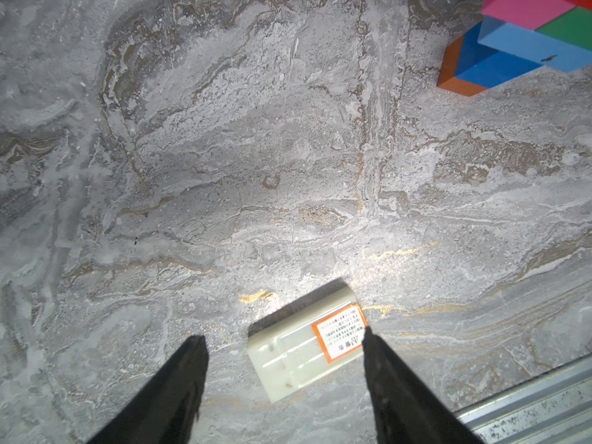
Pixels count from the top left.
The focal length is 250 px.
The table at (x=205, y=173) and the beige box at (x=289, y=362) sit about 6 in from each other.
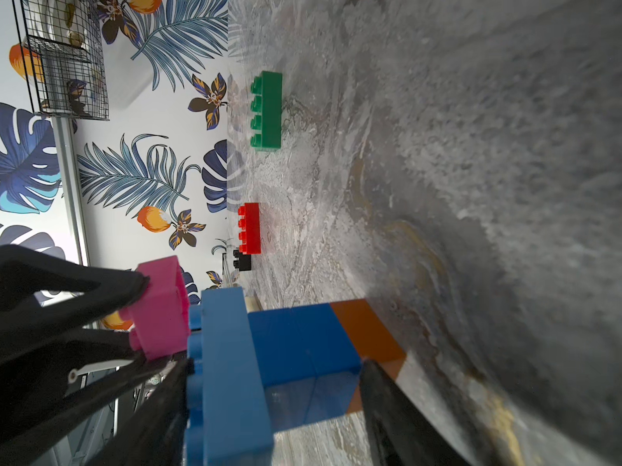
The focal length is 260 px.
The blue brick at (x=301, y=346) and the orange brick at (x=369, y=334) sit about 1 in from each other.
